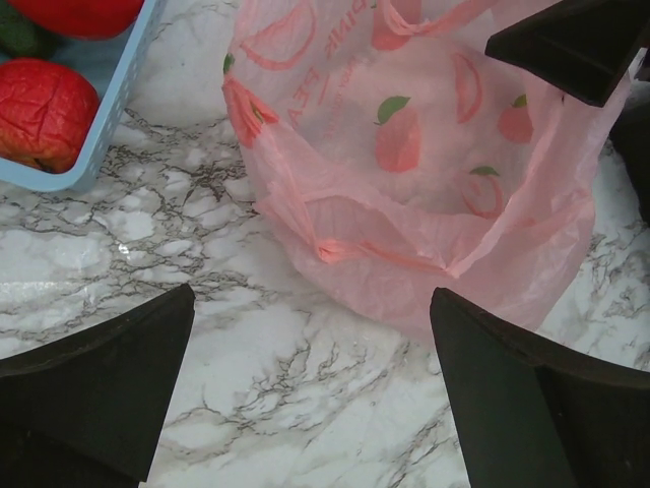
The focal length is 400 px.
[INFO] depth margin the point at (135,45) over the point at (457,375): 100 millimetres
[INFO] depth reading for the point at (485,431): 100 millimetres
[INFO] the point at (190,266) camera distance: 308 millimetres
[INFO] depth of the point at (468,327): 113 millimetres
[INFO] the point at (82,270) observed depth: 280 millimetres
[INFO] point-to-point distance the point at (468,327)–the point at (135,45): 231 millimetres
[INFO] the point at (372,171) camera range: 370 millimetres
